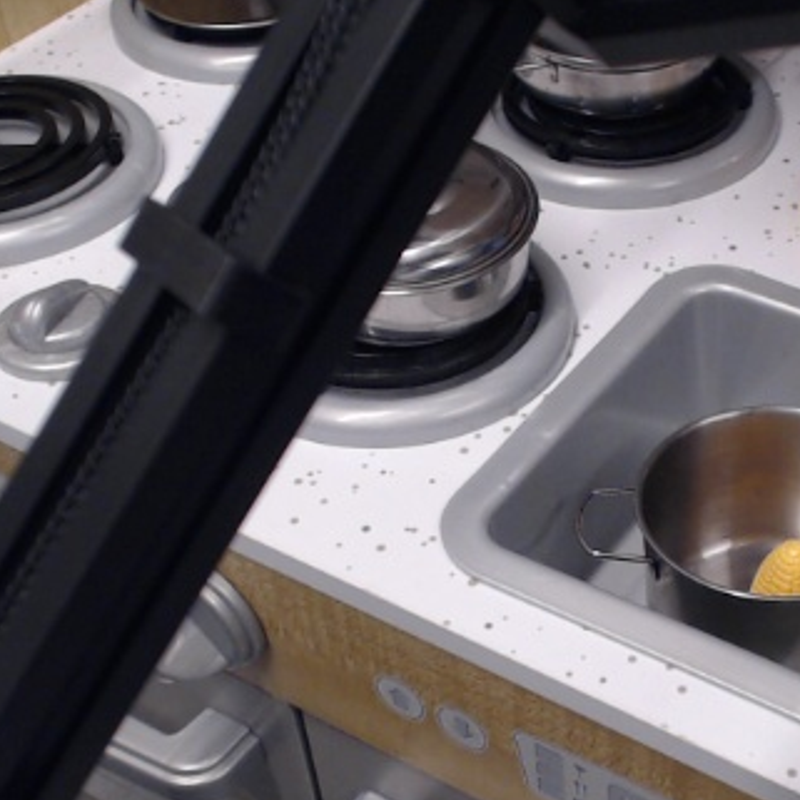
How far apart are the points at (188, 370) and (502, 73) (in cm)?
5.3
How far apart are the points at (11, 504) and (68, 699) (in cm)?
2.5
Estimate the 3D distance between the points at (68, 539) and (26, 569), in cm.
0.7
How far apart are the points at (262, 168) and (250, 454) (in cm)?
3.5
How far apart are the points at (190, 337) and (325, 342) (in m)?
0.017
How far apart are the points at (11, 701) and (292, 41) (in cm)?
8.6
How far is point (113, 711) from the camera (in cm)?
19.5
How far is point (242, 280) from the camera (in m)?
0.178
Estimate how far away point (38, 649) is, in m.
0.181
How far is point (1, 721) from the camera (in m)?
0.182
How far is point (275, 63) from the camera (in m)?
0.183
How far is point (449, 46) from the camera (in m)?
0.180
